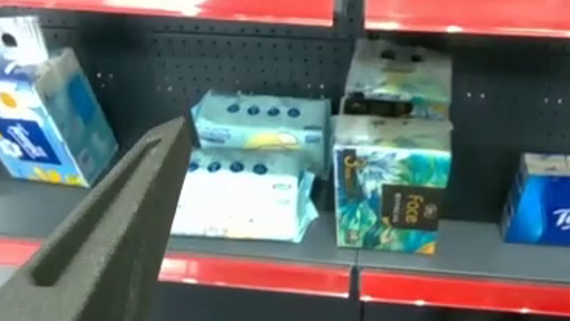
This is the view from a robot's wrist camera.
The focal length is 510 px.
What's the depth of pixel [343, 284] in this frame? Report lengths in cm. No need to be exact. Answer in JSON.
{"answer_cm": 69}
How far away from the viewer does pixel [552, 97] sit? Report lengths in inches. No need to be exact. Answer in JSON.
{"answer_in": 29}
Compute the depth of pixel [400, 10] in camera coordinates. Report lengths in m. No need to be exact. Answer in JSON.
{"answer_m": 0.38}
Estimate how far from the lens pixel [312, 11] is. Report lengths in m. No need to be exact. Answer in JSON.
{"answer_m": 0.39}
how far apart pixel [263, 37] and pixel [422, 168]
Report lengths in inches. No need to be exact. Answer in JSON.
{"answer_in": 15}
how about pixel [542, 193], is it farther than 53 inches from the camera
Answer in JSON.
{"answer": false}
